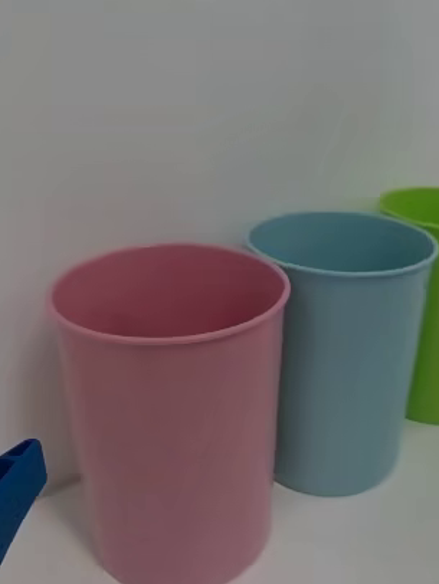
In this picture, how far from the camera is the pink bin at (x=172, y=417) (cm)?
35.2
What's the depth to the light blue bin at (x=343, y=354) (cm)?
44.1
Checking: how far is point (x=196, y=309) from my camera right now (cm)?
48.0
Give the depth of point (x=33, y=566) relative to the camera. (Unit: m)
0.454
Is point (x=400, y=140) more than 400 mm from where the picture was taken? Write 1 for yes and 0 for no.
1
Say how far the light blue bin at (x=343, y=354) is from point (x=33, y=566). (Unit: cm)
29.5
